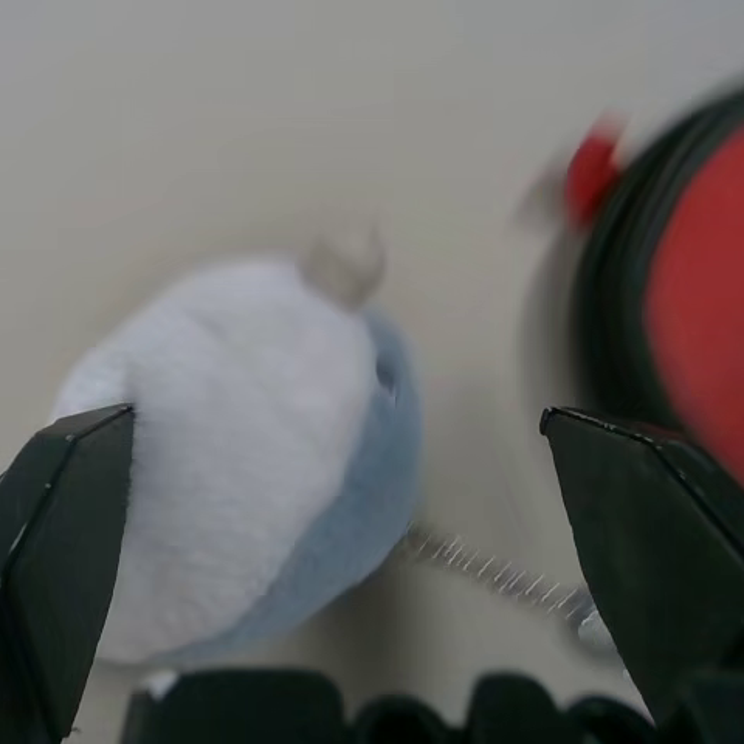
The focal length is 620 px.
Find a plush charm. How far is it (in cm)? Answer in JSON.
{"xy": [248, 512], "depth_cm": 9.7}
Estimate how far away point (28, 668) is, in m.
0.063
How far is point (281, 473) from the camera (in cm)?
9.7
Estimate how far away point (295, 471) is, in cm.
10.0
